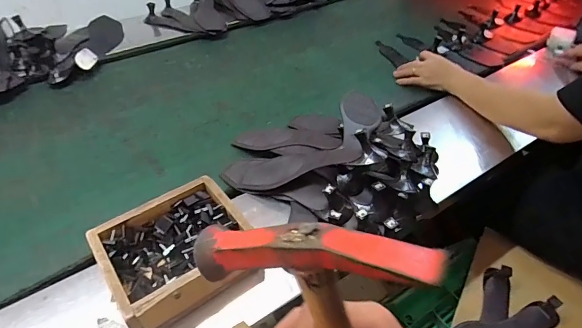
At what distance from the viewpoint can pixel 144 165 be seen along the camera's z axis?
68.9 centimetres

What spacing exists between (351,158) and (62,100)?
668mm

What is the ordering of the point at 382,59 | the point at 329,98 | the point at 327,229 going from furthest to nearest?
the point at 382,59 > the point at 329,98 > the point at 327,229

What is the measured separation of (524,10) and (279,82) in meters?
0.899

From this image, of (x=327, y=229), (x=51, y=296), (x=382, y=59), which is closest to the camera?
(x=327, y=229)

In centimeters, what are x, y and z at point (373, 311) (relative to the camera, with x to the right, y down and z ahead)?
(5.7, 10.1, 26.0)

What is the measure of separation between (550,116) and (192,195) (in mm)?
589

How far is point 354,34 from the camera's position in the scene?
1.099 metres

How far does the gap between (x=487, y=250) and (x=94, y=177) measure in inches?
30.89

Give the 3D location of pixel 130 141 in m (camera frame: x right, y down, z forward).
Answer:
(-0.306, -0.042, 0.722)

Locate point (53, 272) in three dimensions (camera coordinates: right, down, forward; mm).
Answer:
(-341, 156, 546)

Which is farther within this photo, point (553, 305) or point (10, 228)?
point (553, 305)

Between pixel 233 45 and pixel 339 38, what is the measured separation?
0.991 ft

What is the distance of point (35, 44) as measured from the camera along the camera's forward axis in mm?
896

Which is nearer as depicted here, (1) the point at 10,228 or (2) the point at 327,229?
(2) the point at 327,229

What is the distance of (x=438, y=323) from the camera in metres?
0.697

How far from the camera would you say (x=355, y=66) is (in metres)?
0.963

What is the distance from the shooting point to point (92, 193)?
25.47 inches

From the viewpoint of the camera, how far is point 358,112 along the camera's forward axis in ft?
2.222

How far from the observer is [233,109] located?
0.813 meters

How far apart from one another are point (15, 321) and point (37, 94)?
0.566 metres

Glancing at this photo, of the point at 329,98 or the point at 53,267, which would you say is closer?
the point at 53,267

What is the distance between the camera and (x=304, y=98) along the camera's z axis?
0.859m
